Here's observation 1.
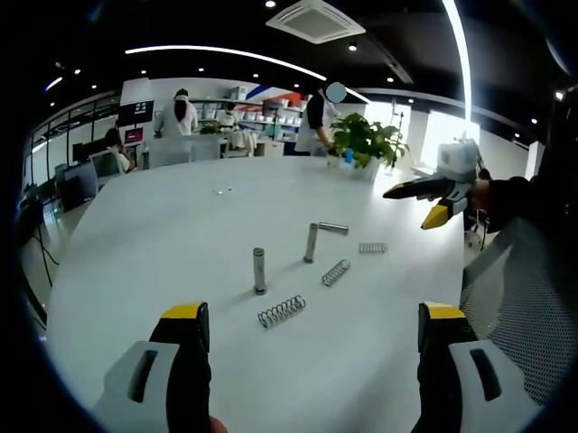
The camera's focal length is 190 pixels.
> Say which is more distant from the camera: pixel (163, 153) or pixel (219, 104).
pixel (219, 104)
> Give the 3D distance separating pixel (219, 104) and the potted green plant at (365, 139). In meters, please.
4.100 m
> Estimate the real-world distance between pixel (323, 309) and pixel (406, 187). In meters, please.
0.253 m
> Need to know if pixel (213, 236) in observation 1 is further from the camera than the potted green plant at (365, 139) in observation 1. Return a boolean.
false
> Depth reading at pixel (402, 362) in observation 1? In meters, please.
0.138 m
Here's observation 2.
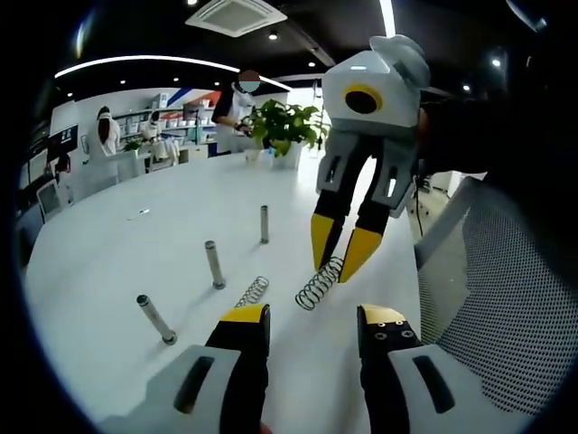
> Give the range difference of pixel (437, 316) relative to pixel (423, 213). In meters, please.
-2.221 m
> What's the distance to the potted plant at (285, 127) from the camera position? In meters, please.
0.715 m
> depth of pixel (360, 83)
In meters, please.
0.099 m
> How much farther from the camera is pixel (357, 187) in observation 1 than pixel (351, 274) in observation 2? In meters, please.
0.624 m
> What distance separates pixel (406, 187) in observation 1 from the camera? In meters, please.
0.304 m
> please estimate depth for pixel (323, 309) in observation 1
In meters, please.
0.204 m
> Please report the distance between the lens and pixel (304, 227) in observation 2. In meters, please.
0.357 m
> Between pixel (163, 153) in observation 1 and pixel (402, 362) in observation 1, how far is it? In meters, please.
1.283 m
